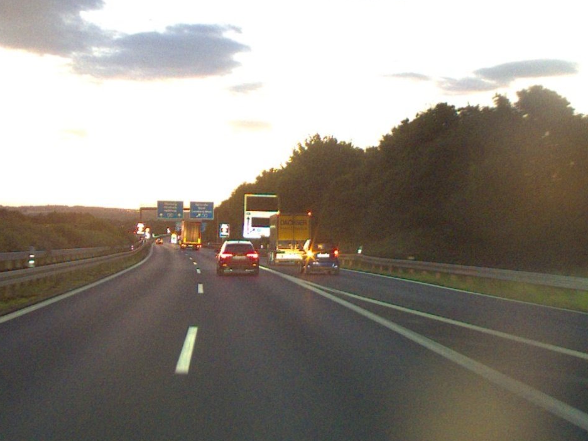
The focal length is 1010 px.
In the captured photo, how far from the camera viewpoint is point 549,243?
222 ft

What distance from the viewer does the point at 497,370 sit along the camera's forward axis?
12.2 meters

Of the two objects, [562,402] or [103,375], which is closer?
[562,402]

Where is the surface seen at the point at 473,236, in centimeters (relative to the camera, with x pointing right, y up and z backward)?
(1250, -106, -7187)

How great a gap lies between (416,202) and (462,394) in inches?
2688

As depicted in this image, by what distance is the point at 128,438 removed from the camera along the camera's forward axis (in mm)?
7863

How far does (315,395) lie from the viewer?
10.1 metres

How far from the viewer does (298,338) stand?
52.8 feet

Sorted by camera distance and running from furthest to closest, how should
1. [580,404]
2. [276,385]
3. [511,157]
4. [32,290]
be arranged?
[511,157] → [32,290] → [276,385] → [580,404]

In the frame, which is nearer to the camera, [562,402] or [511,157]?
[562,402]

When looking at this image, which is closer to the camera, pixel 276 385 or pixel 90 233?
pixel 276 385

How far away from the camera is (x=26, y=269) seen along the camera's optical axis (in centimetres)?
2885

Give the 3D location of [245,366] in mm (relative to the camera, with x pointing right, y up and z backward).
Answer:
(-592, -1702, -12353)

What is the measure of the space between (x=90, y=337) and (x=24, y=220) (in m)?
19.6

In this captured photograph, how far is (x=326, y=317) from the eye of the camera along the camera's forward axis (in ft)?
67.0

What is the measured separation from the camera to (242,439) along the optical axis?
25.7 feet

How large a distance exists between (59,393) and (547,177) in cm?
7350

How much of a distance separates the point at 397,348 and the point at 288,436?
22.8ft

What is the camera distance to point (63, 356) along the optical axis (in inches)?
531

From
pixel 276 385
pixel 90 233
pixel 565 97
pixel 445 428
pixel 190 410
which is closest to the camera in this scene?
pixel 445 428

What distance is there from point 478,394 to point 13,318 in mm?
11542

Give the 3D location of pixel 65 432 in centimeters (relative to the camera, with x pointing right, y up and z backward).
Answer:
(-182, -161, -794)

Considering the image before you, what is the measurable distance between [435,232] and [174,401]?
212 feet
